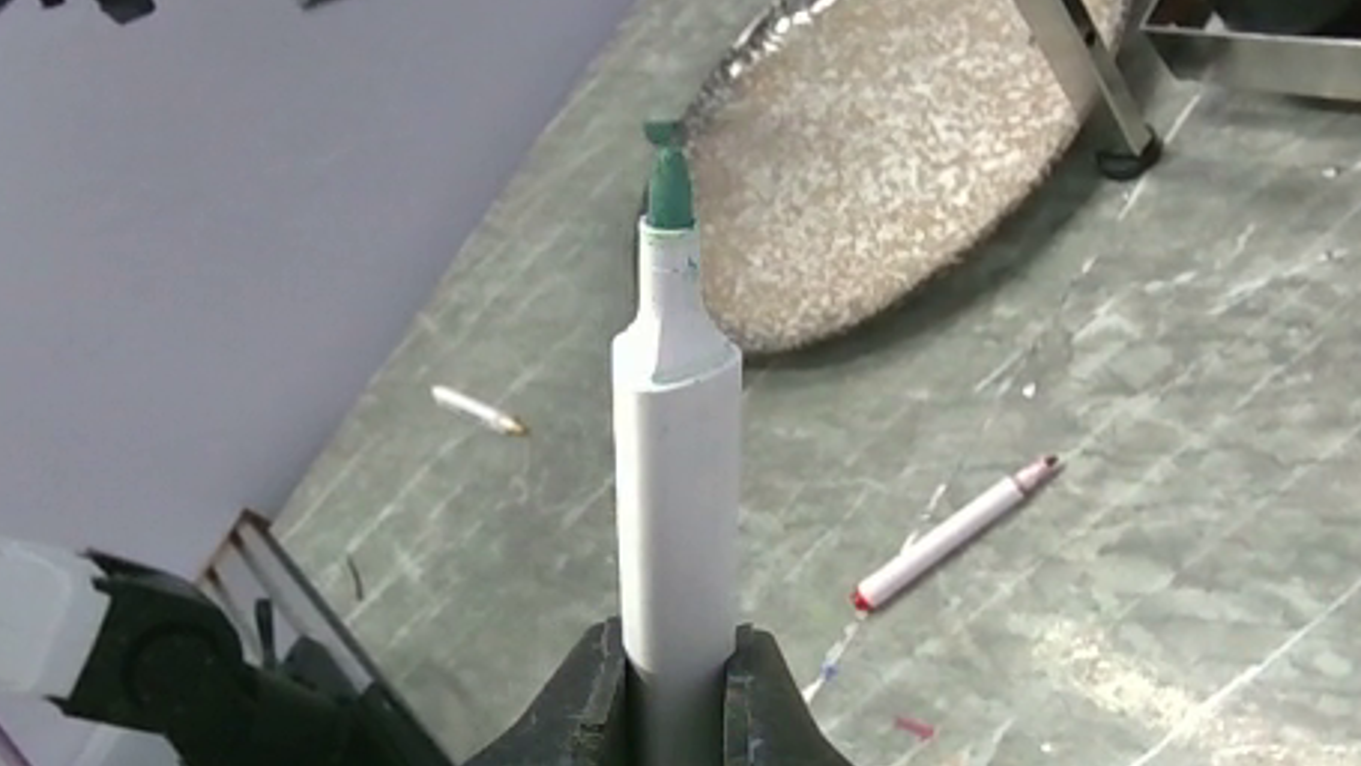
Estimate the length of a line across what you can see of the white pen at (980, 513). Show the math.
Real size: about 8.5 cm
Edges: (857, 604), (1055, 459)
Size in pixels = sqrt((1055 - 857)^2 + (604 - 459)^2) = 245 px
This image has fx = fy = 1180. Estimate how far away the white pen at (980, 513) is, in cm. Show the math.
Distance = focal length * real size / size in pixels = 1180 * 8.5 / 245 = 40.9 cm
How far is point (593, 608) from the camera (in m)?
0.53
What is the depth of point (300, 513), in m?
0.79
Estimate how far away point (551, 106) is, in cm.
86.5
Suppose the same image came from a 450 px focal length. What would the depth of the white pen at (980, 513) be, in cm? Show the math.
Distance = focal length * real size / size in pixels = 450 * 8.5 / 245 = 15.6 cm
